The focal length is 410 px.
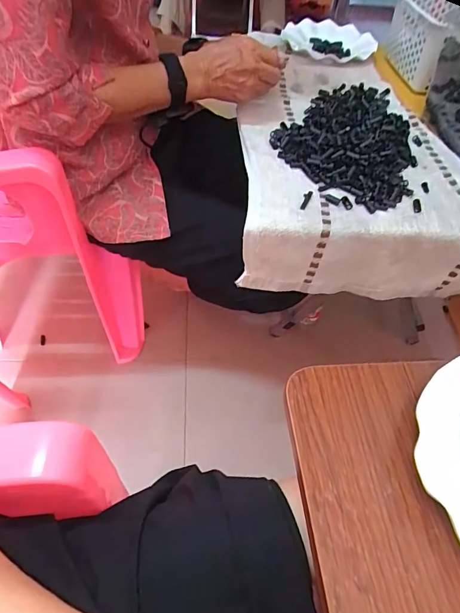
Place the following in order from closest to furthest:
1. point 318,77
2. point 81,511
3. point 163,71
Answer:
point 81,511 → point 163,71 → point 318,77

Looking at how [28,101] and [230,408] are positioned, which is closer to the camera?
[28,101]

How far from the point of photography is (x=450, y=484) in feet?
0.91

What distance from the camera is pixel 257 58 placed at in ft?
1.80

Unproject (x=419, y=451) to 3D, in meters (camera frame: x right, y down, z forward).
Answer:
(0.131, 0.100, 0.286)

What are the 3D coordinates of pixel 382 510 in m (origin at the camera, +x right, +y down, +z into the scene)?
(0.106, 0.141, 0.286)

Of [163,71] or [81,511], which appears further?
[163,71]

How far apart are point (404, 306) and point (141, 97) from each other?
694 mm

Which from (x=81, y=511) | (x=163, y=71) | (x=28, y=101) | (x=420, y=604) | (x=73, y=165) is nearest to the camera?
(x=420, y=604)

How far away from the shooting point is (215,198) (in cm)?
65.8

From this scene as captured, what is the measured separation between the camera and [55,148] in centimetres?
56.2

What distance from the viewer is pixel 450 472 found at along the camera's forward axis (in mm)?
286

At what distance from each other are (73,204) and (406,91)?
562mm

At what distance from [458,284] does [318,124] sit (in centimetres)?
30.3

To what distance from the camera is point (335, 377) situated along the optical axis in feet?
1.12

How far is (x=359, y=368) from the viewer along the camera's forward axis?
35.1 cm

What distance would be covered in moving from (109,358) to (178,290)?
0.23 metres

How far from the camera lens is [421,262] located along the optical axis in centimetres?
53.2

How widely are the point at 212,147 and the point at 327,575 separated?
0.59 metres

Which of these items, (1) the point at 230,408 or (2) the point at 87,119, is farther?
(1) the point at 230,408

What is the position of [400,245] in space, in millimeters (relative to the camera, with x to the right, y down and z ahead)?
(210, -75, 508)

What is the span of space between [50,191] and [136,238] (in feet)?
0.43

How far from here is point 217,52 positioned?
53.8 cm
